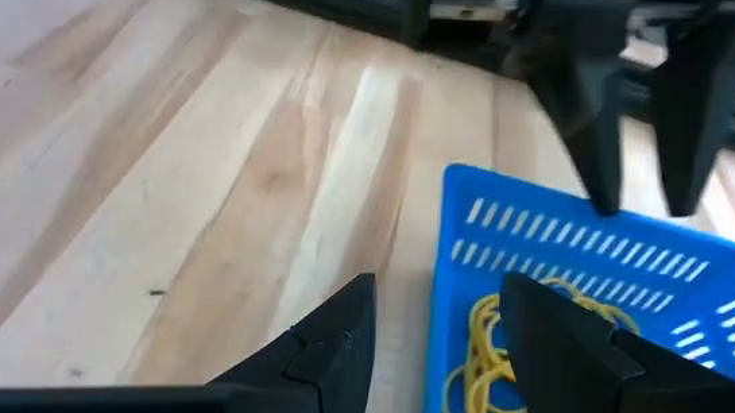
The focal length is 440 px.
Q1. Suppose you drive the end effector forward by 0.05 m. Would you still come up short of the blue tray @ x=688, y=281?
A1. yes

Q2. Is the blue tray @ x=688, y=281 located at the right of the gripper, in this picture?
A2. yes

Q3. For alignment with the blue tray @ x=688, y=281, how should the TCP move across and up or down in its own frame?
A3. right 0.126 m, down 0.045 m

